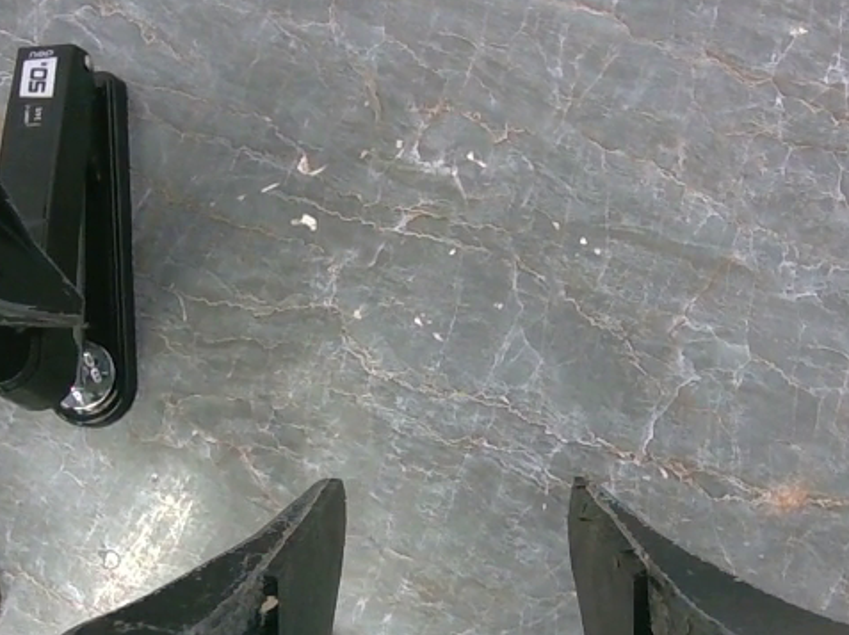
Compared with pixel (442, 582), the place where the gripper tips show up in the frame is higher.
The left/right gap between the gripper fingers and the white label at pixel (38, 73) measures 6 in to the left.
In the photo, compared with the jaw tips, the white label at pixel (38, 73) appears higher.
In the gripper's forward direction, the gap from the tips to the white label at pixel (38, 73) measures 8 in.
